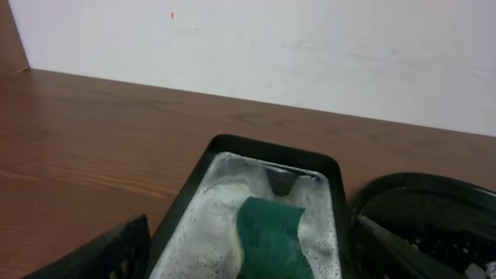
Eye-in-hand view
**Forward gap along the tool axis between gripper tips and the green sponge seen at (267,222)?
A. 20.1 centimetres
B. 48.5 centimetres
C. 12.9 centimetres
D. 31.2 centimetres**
C. 12.9 centimetres

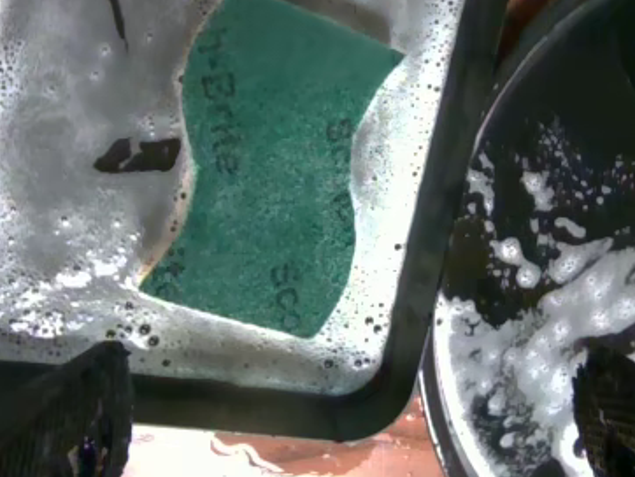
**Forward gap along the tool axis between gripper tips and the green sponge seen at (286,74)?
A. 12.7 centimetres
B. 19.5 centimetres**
A. 12.7 centimetres

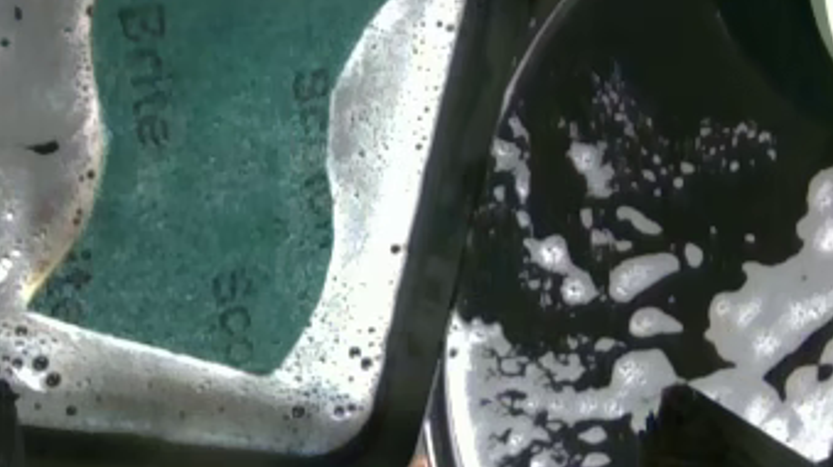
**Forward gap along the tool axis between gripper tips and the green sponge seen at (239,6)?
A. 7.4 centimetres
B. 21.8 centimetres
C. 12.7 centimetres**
C. 12.7 centimetres

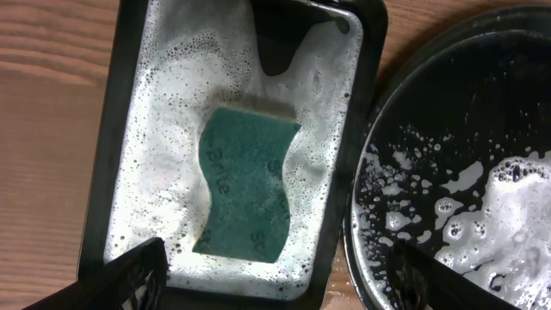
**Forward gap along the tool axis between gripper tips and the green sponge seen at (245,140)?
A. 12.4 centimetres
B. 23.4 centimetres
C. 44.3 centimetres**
A. 12.4 centimetres

